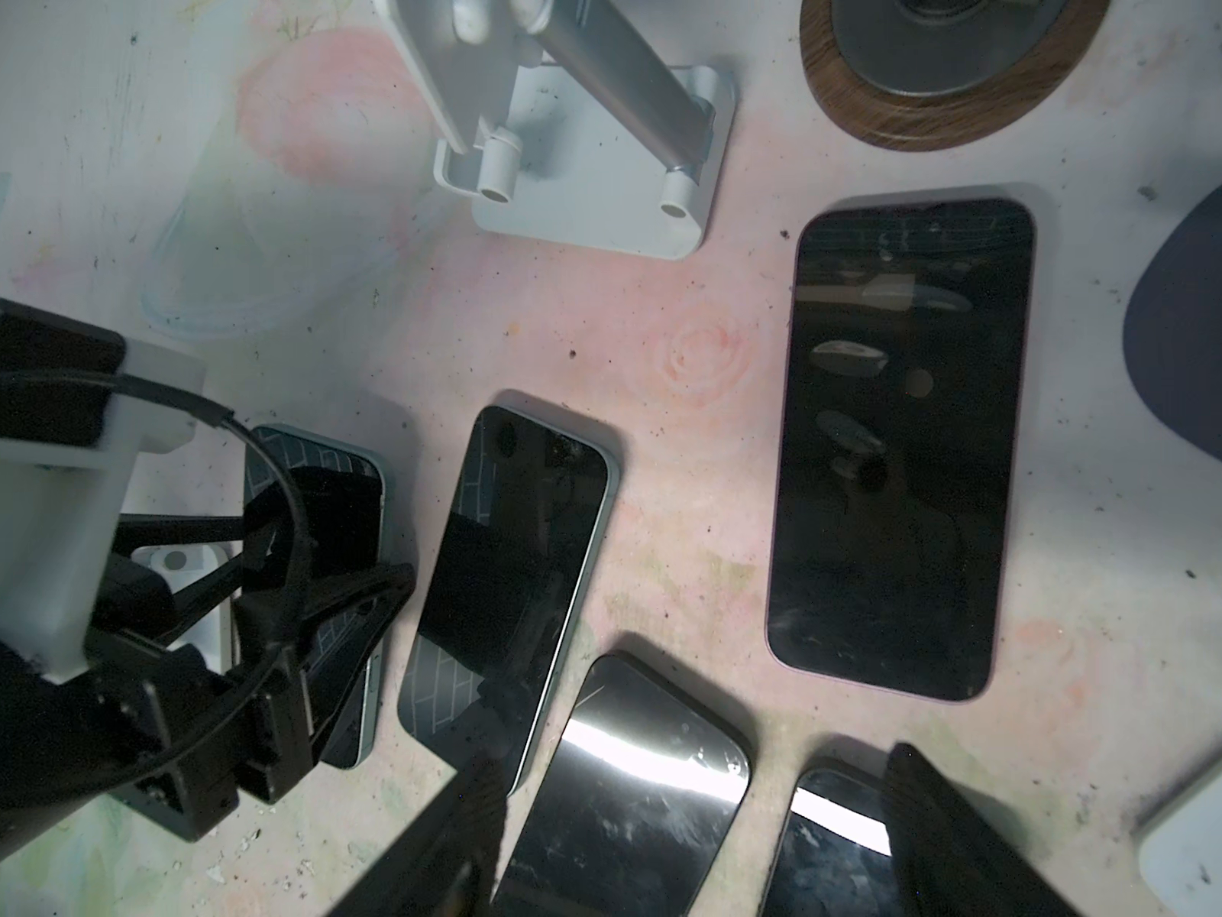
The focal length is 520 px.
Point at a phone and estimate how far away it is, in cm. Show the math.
Position in the image: (538, 479)
Opposite edges: (449, 763), (554, 426)
Apparent size = √((554 − 449)² + (763 − 426)²) = 353 px
True size ≈ 14.6 cm
Depth = focal length × true size ÷ apparent size = 520 × 14.6 ÷ 353 = 21.5 cm
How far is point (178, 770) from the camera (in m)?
0.15
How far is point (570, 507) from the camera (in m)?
0.21
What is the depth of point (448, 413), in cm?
24.1
